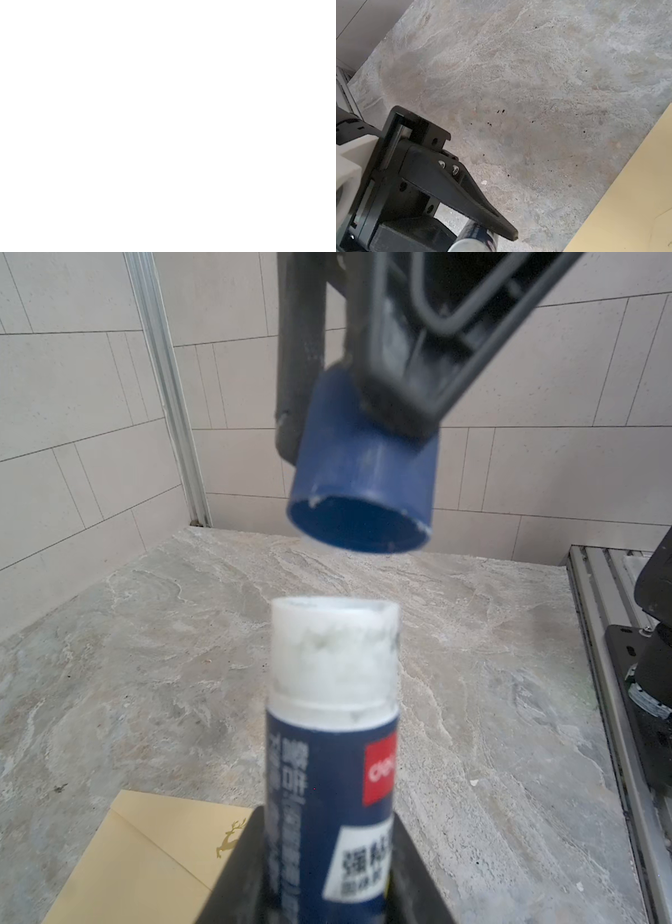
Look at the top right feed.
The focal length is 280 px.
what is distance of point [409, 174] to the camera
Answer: Roughly 17.0 cm.
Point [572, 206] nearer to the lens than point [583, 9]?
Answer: Yes.
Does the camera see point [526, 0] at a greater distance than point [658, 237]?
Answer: Yes.
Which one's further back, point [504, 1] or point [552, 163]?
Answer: Point [504, 1].
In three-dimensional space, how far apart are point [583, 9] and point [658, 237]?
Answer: Roughly 29.9 cm.
